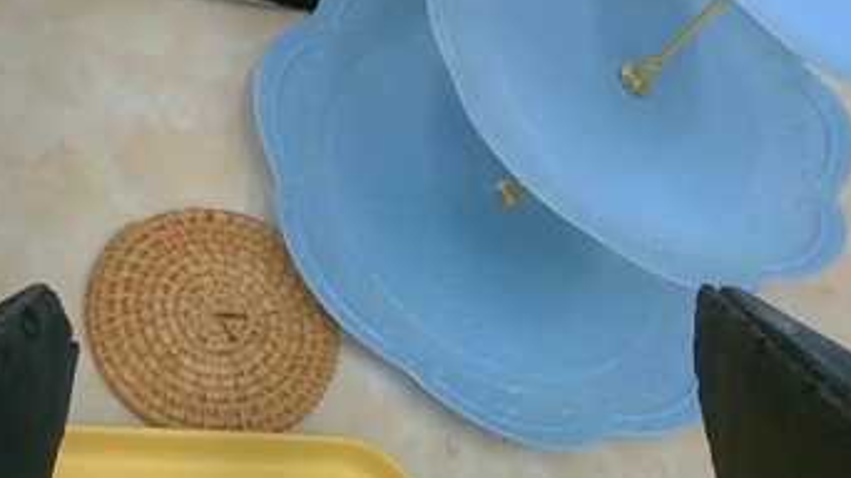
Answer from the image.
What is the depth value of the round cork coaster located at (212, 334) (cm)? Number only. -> 40.8
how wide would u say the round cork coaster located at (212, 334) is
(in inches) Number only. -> 3.7
